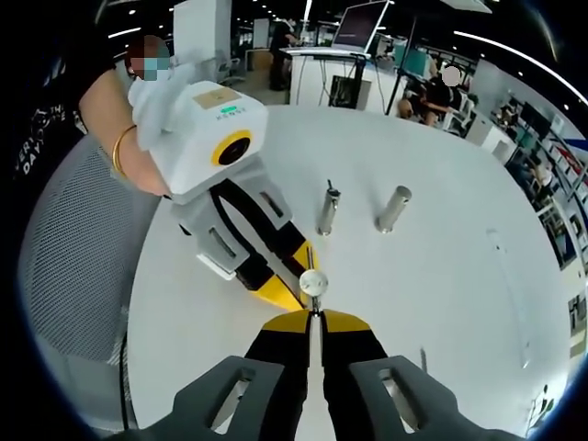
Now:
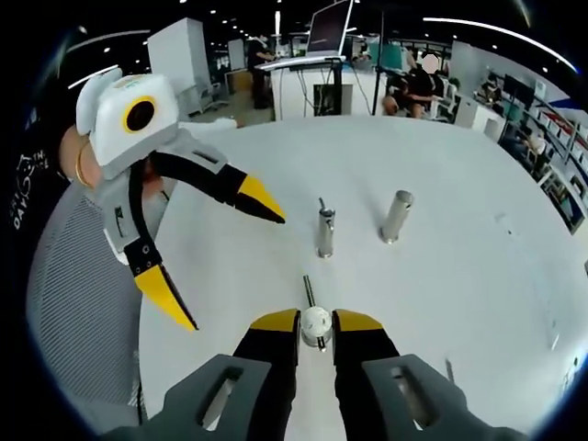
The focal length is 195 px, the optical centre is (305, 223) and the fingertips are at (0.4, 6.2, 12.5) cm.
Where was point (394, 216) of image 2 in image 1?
[392, 208]
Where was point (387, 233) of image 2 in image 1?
[382, 223]
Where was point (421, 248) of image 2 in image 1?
[411, 243]
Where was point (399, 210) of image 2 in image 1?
[397, 203]
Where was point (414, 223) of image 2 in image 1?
[409, 219]
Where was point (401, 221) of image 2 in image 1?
[397, 214]
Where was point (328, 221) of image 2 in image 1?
[333, 200]
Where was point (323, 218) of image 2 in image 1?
[330, 196]
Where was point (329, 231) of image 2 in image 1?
[332, 210]
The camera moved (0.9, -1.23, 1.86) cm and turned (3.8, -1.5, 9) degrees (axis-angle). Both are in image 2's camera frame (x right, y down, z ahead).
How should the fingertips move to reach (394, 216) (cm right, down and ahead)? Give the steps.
In image 1: (392, 208)
Lens distortion: too large to triangulate
Estimated depth ≈ 18.5 cm
Right of the camera ≈ 9.1 cm
Down from the camera ≈ -0.8 cm
From the fingertips = (right, down, depth) − fingertips = (9.1, -0.8, 18.5) − (0.4, 6.2, 12.5) = (8.7, -7.0, 6.0) cm
Between the fingers? no
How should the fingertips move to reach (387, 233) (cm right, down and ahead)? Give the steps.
In image 1: (382, 223)
Lens distortion: too large to triangulate
Estimated depth ≈ 20.6 cm
Right of the camera ≈ 9.1 cm
Down from the camera ≈ 1.1 cm
From the fingertips = (right, down, depth) − fingertips = (9.1, 1.1, 20.6) − (0.4, 6.2, 12.5) = (8.7, -5.1, 8.1) cm
Between the fingers? no
